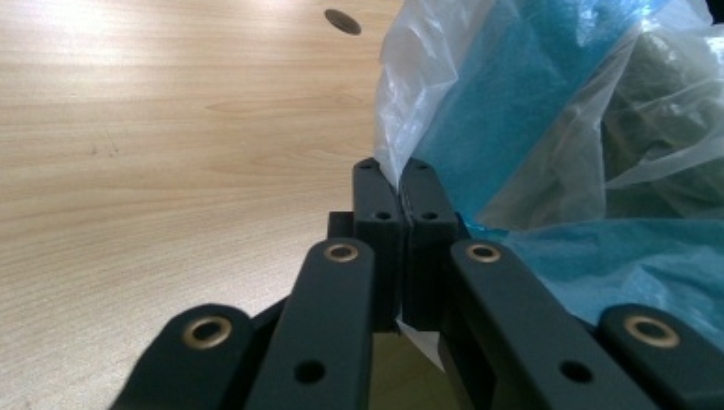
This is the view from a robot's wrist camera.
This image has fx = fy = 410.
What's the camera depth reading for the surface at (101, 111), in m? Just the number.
0.248
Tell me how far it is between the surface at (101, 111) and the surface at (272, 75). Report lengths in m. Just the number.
0.144
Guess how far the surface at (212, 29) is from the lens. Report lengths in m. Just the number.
0.354
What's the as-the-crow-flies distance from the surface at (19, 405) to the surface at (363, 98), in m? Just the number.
0.334
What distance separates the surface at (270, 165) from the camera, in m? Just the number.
0.288
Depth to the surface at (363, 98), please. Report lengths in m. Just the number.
0.401
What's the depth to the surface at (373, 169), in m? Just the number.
0.123
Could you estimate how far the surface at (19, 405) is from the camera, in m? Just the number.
0.153
